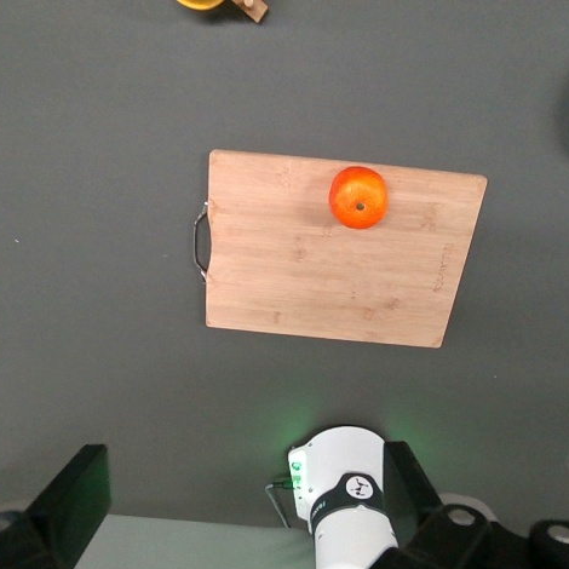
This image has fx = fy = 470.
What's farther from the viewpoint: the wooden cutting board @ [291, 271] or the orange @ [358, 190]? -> The wooden cutting board
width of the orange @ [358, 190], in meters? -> 0.063 meters
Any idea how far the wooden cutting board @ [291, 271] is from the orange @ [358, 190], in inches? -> 6.0 inches
